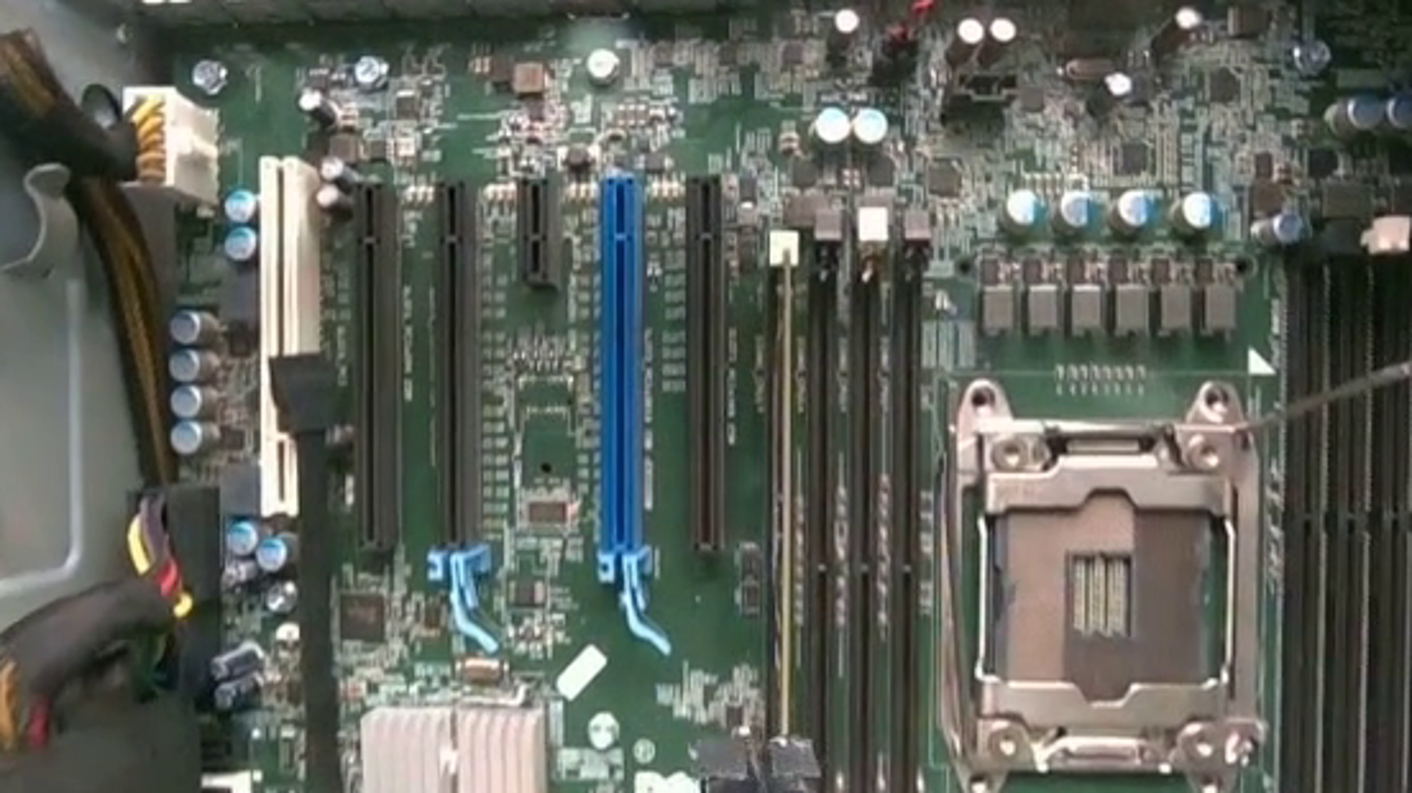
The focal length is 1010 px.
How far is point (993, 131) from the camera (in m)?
0.245
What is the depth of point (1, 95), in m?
0.188
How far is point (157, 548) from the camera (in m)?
0.221
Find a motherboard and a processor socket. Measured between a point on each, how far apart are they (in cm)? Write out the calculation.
Motherboard: at (822, 367), depth ≈ 24.7 cm
Processor socket: at (1106, 535), depth ≈ 24.3 cm
Offset in the image plane ≈ 8.0 cm
Depth offset = 24.7 − 24.3 = 0.4 cm
Distance = √(offset in the image plane² + depth offset²) = √(8.0² + 0.4²) = 8.0 cm
